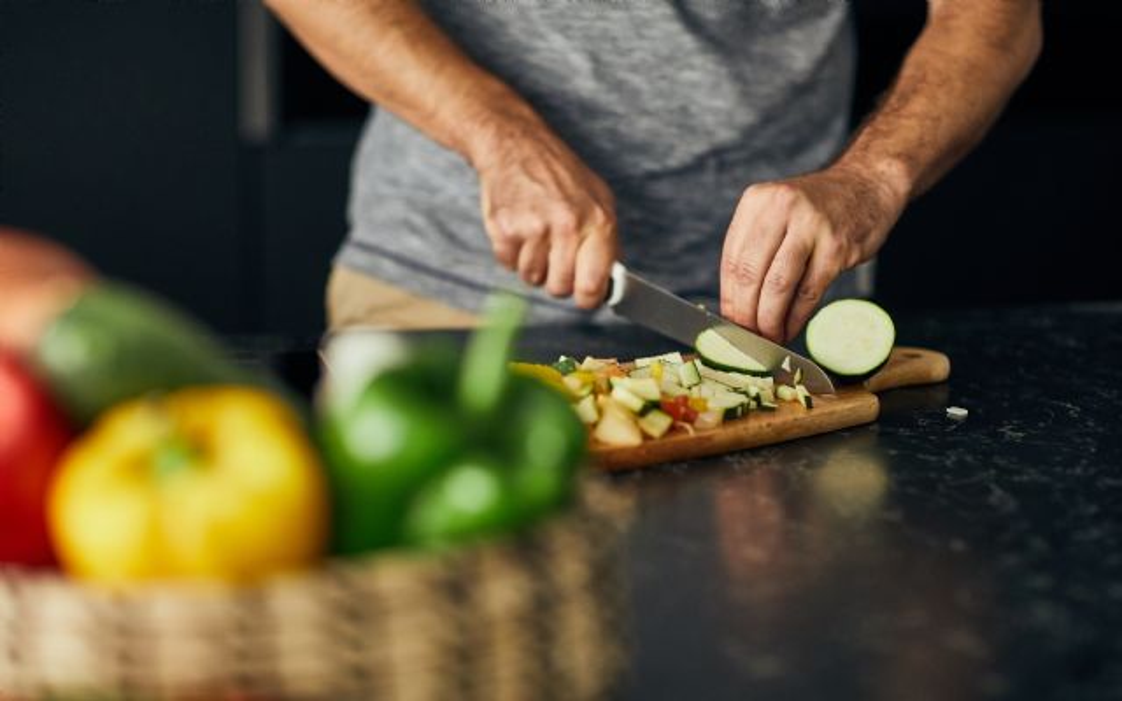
- sensor-to-kitchen knife at (702, 319) distance (cm): 141
- the zucchini at (128, 353) depth (from camera) (cm): 85
- d(the zucchini slice on board at (851, 339), the yellow bell pepper at (190, 489)) (cm): 72
- the green bell pepper at (451, 447) distance from viewpoint (cm): 83
- spatial distance the kitchen knife at (702, 319) to the zucchini at (128, 353) (cm): 61
- the yellow bell pepper at (190, 489) distance from lens (cm): 80
- the zucchini slice on board at (851, 339) distance to camera (cm): 145
- farther from camera (point (409, 465) vs point (866, 141)): point (866, 141)
